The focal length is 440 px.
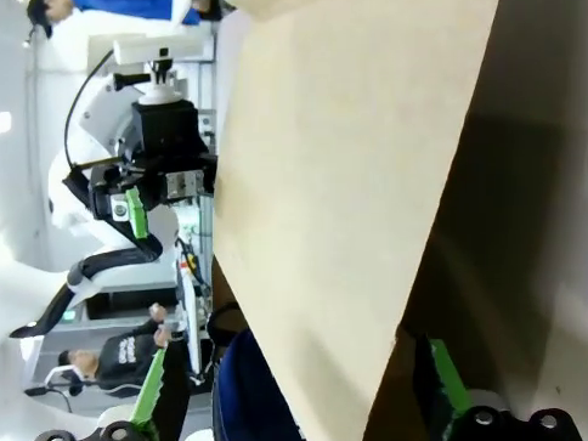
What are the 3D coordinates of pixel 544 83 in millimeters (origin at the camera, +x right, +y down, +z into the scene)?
(95, -52, 143)

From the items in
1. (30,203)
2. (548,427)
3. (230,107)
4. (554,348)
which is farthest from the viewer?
(30,203)

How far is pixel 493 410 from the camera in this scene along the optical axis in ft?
0.347

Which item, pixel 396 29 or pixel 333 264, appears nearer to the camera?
pixel 396 29

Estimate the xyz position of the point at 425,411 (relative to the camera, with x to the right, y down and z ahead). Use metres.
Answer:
(0.042, 0.061, 0.128)

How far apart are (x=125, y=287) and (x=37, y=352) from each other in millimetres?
1734

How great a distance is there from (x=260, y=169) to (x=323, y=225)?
0.275ft

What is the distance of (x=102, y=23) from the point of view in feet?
16.138

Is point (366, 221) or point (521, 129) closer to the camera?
point (366, 221)

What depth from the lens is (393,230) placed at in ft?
0.382

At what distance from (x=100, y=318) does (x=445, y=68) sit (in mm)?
5804

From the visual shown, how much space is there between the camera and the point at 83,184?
363mm

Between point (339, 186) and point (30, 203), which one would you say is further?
point (30, 203)

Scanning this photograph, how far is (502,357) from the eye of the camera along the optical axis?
17.3 cm

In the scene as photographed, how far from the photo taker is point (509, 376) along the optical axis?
0.550 ft

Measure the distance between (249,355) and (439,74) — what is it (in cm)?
24.6

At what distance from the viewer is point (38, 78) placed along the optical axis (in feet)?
15.917

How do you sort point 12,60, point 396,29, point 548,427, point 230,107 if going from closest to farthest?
point 548,427
point 396,29
point 230,107
point 12,60

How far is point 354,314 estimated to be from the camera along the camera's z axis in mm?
131

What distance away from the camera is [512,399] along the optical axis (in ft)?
0.542

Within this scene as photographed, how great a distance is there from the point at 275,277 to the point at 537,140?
126 millimetres

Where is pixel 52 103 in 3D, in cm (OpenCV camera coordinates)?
(-312.5, -151.7, 501.8)

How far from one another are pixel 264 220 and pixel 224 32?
572 mm
